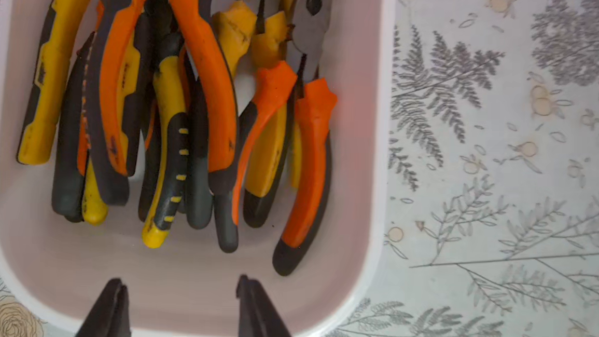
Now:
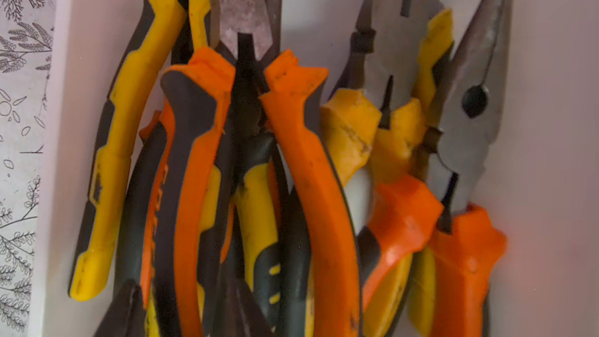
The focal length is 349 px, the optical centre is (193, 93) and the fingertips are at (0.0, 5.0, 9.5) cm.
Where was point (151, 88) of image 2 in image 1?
[86, 2]
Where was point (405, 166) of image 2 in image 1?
[275, 55]
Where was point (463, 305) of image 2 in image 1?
[313, 143]
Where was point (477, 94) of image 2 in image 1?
out of view
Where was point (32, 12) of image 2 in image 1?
out of view
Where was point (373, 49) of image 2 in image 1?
out of view
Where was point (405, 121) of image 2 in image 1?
[274, 25]
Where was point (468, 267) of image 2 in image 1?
[313, 115]
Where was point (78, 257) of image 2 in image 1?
[25, 128]
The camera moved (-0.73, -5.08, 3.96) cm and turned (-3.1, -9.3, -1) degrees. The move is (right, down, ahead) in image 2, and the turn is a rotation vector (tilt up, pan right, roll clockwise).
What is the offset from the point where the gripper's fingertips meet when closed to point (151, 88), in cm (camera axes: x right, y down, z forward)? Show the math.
In image 1: (86, 2)
Lens distortion: small
Corrected for the turn = (86, 2) rotated by (3.1, 9.3, 1) degrees = (146, -16)
Shift in y = -16 − 88 = -104 px
Pixels from centre = -16 − 93 = -109 px
Depth = (focal length × move down − pixels from centre × move ahead) / shift = (349 × (-5.08) − (-109) × 3.96) / (-104) = (-1772.92 − (-431.64)) / (-104) = -1341.28 / (-104) = 12.9 cm
Right of the camera = (x − centre x) × depth / focal length = (151 − 193) × 12.9 / 349 = -1.6 cm
Down from the camera = (y − centre y) × depth / focal length = (88 − 93) × 12.9 / 349 = -0.2 cm
From the fingertips = (right, down, depth) − fingertips = (-1.6, -0.2, 12.9) − (0.0, 5.0, 9.5) = (-1.6, -5.2, 3.4) cm
Between the fingers? no
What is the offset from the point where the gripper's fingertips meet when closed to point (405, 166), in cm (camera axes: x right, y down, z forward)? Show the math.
In image 1: (275, 55)
Lens distortion: small
Corrected for the turn = (275, 55) rotated by (3.1, 9.3, 1) degrees = (340, 35)
Shift in y = 35 − 166 = -131 px
Pixels from centre = 35 − 93 = -58 px
Depth = (focal length × move down − pixels from centre × move ahead) / shift = (349 × (-5.08) − (-58) × 3.96) / (-131) = (-1772.92 − (-229.68)) / (-131) = -1543.24 / (-131) = 11.8 cm
Right of the camera ≈ 7.2 cm
Down from the camera ≈ 2.3 cm
From the fingertips = (right, down, depth) − fingertips = (7.2, 2.3, 11.8) − (0.0, 5.0, 9.5) = (7.2, -2.7, 2.3) cm
Between the fingers? no
